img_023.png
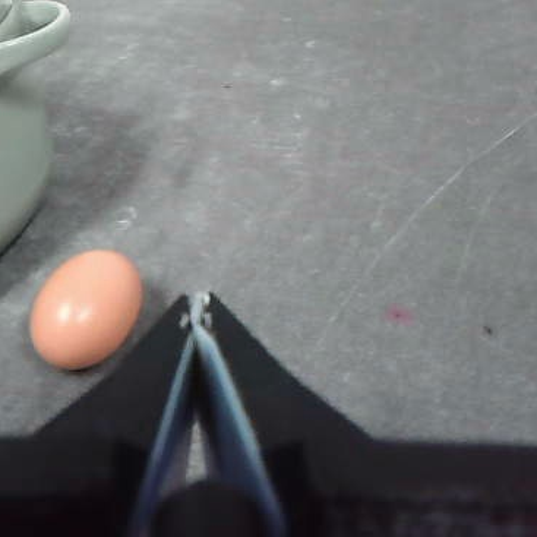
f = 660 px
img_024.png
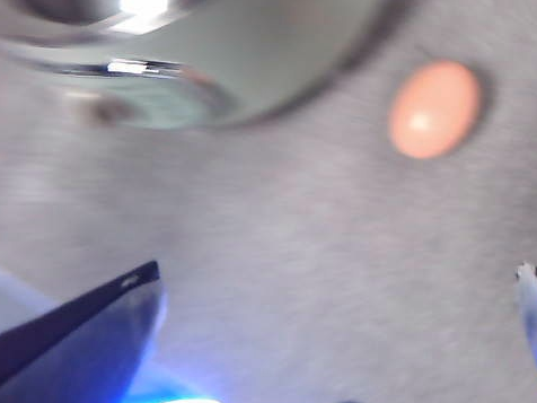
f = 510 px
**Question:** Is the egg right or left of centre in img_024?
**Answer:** Right

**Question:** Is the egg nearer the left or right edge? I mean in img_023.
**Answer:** Left

